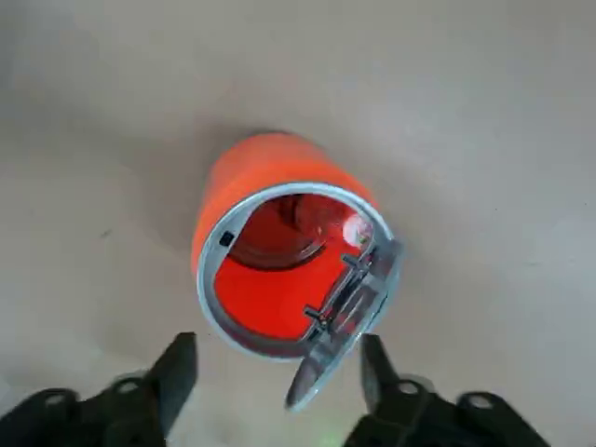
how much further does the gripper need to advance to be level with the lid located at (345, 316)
about 4.9 inches
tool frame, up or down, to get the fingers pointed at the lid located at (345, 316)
down
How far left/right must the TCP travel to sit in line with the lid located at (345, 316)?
right: 1.6 inches
